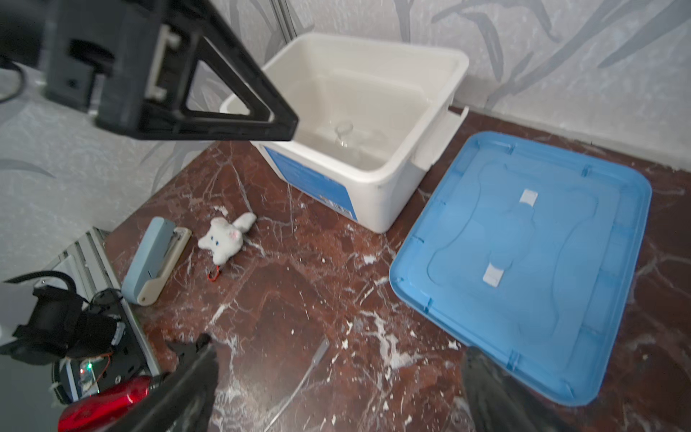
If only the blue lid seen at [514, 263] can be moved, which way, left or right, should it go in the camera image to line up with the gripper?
left
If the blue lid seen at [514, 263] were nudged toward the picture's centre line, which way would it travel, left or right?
left
